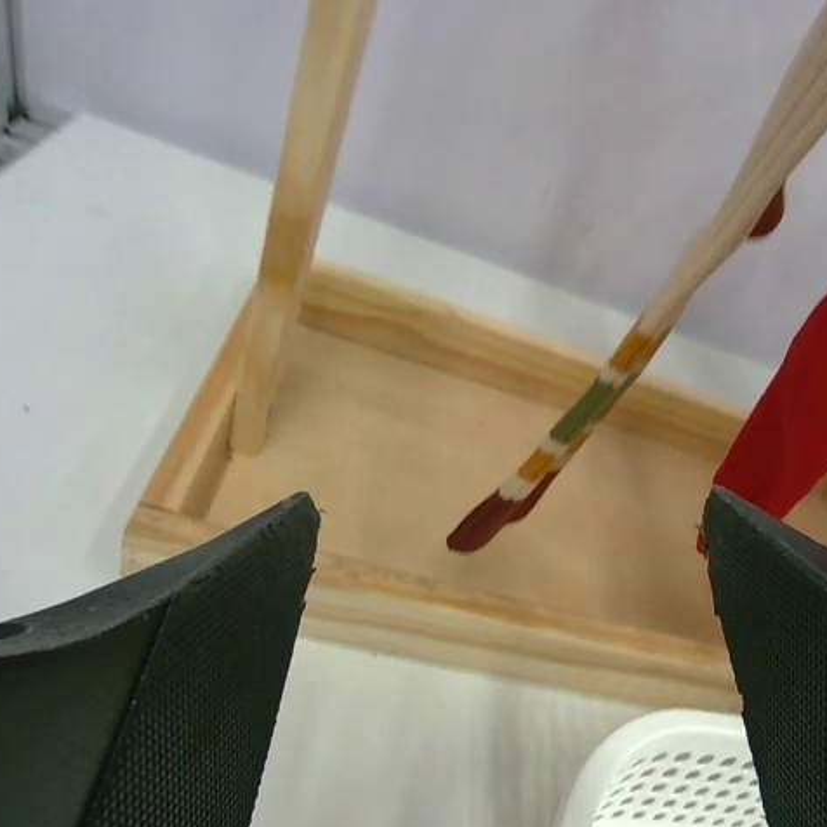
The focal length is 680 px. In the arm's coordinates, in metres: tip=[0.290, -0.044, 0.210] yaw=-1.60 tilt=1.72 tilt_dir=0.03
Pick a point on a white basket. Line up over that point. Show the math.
White basket: pixel (673, 772)
Going straight down, the gripper lands at: (313, 811)
Error right in the picture ≈ 0.139 m
Error up in the picture ≈ 0.017 m
Picture right, in the arm's axes = (cos(yaw), sin(yaw)) = (cos(-1.60), sin(-1.60)) = (-0.029, -1.000)
Picture up, in the arm's axes = (-sin(yaw), cos(yaw)) = (1.000, -0.029)
Move = error right * picture right + error up * picture up = 0.139 * (-0.029, -1.000) + 0.017 * (1.000, -0.029) = (0.013, -0.139) m
New position = tip + move = (0.290, -0.044) + (0.013, -0.139) = (0.303, -0.183) m
Length of the move = sqrt(0.013^2 + (-0.139)^2) = 0.140 m
Lined up already (within 0.02 m)? 0.140 >= 0.02, so no
